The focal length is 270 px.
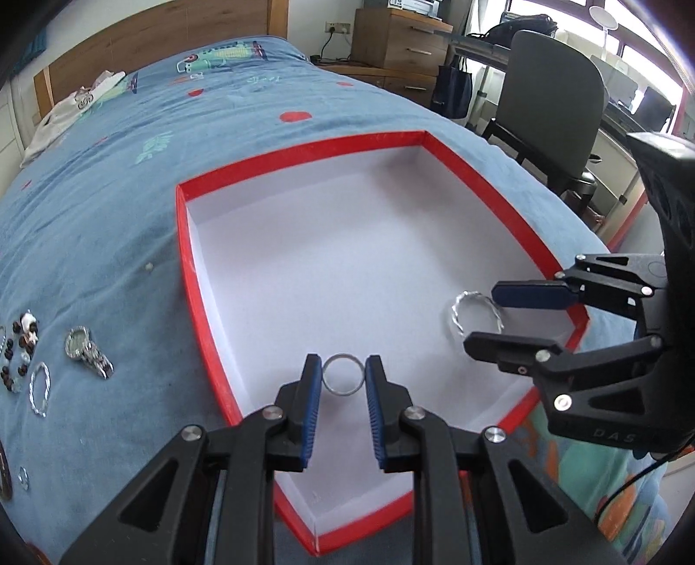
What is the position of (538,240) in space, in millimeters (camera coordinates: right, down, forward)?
(134, -31, 150)

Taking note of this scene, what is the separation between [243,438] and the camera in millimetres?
62

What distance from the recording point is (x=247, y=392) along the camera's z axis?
112mm

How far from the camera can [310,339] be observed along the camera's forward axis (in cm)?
13.2

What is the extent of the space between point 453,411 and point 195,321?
0.419 feet

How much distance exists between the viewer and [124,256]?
5.67 inches

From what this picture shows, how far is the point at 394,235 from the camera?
0.181 meters

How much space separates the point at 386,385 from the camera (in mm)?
93

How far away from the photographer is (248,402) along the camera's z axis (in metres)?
0.108

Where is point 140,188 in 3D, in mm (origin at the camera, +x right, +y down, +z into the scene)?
(-206, -97, 195)

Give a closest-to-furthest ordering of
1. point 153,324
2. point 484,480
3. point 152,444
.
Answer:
point 484,480, point 152,444, point 153,324

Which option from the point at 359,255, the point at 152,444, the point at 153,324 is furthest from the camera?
the point at 359,255

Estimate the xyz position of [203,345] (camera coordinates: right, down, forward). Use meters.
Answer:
(-0.054, 0.023, 0.088)

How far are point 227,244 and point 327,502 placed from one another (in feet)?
0.518

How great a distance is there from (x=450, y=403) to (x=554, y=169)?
0.930 metres

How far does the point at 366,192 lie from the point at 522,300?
141 millimetres

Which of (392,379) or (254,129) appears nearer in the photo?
(392,379)

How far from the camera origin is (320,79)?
51.4 cm

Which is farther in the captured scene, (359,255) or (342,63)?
(342,63)

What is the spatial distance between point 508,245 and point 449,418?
132 mm

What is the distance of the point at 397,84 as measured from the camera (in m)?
1.260

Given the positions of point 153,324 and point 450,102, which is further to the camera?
point 450,102

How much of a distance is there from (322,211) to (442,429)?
0.159 metres
